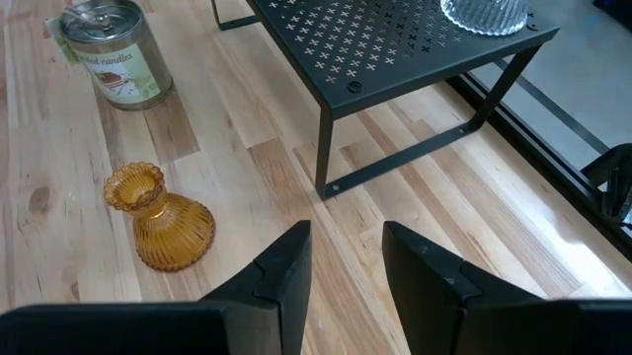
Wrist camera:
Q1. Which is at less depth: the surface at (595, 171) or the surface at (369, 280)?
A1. The surface at (369, 280).

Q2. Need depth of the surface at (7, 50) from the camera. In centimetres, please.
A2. 40.3cm.

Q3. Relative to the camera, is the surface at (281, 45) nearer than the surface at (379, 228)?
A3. Yes.

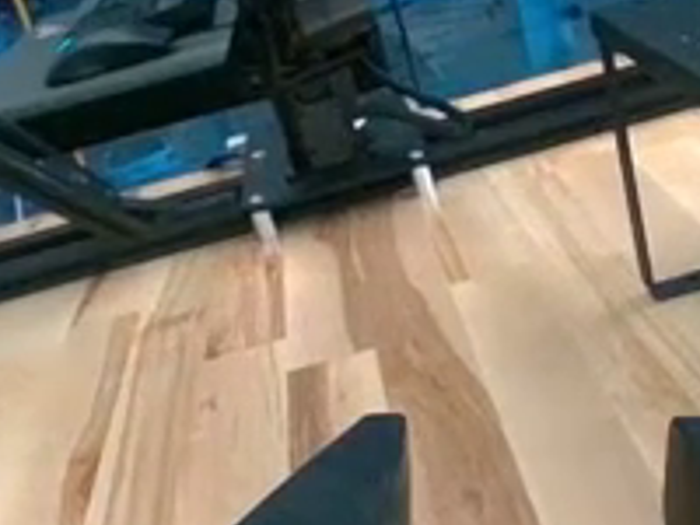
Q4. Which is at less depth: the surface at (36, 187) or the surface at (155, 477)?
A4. The surface at (155, 477).

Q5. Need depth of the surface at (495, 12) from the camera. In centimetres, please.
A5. 310.8cm.

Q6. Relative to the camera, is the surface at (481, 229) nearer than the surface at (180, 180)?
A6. Yes.

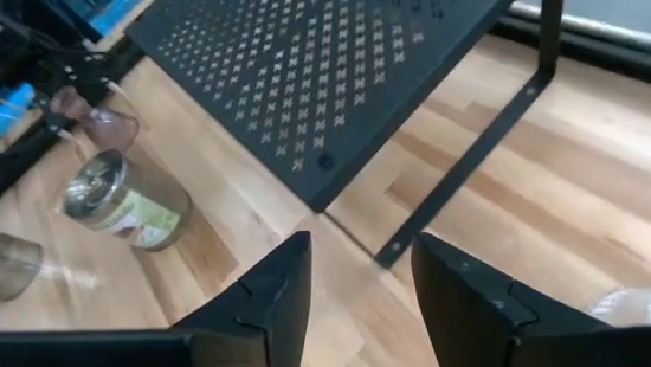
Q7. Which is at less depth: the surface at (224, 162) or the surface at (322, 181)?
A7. The surface at (322, 181).

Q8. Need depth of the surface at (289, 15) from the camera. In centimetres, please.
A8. 26.6cm.

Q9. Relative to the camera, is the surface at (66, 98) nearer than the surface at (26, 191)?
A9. Yes.

